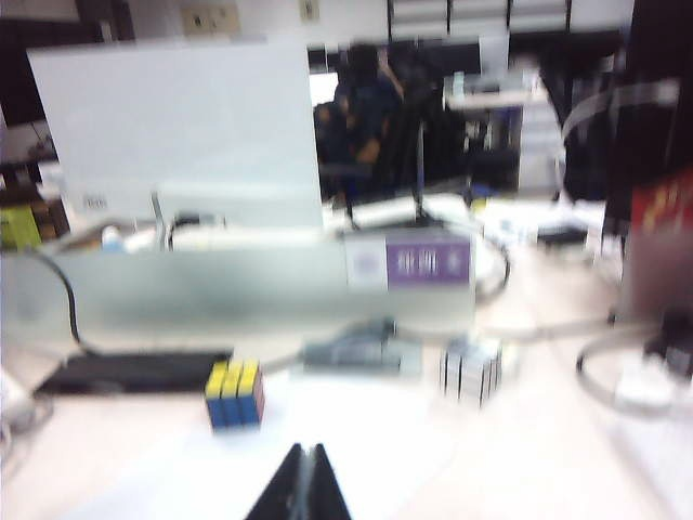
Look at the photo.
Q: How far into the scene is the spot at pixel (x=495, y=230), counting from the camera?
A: Approx. 1132mm.
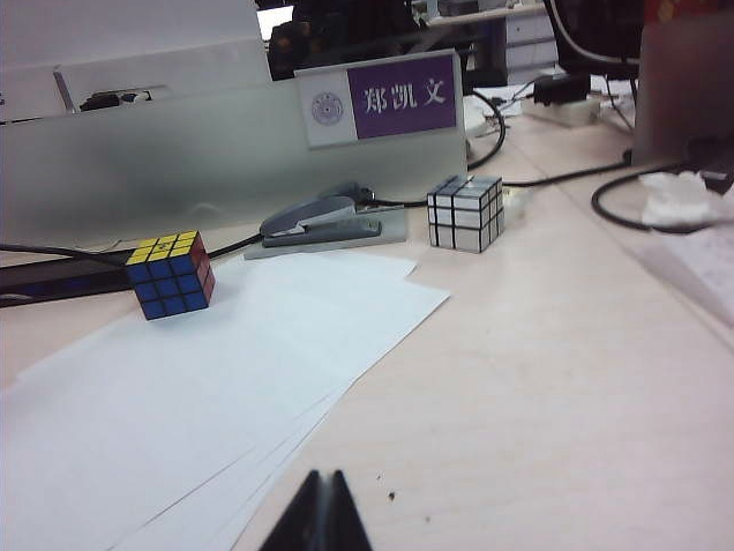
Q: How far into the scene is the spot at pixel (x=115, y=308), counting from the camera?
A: Approx. 518mm.
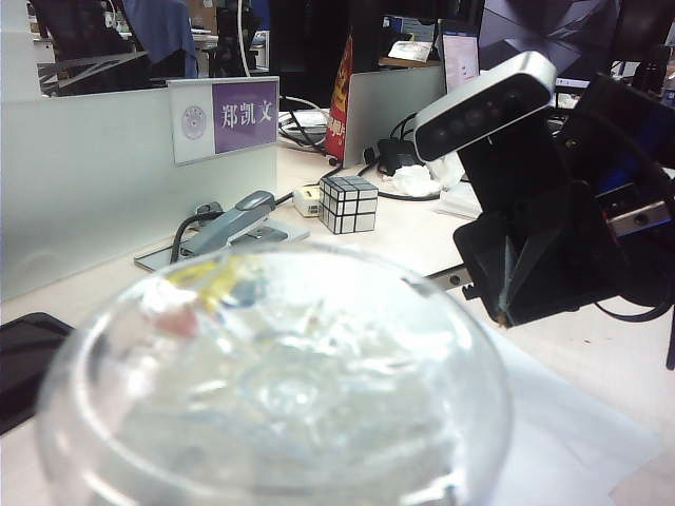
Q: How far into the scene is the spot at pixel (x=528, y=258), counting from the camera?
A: Approx. 214mm.
